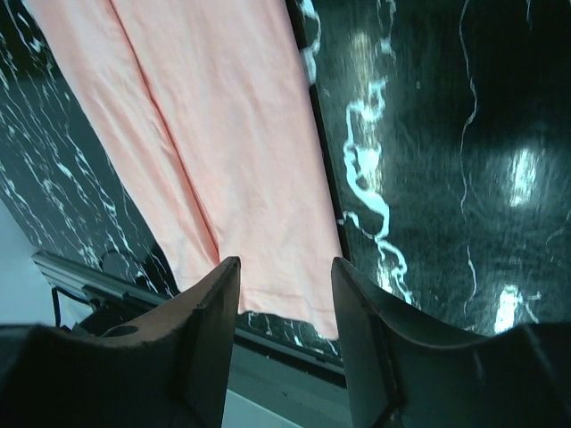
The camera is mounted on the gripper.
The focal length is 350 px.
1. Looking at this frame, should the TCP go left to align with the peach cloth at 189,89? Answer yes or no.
Yes.
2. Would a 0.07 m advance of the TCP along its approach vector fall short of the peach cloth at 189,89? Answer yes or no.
Yes.
